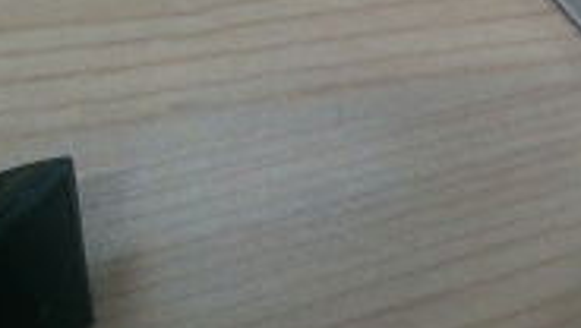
Seen from the camera, point (80, 250) lies at a depth of 8.5 cm.
The distance between the lens and point (317, 4) is 12.0 cm.
Measured from the camera, point (475, 279) is 9.9 cm away.
The estimated depth of point (399, 48) from the camera is 11.6 cm.
The depth at point (311, 93) is 11.3 cm.
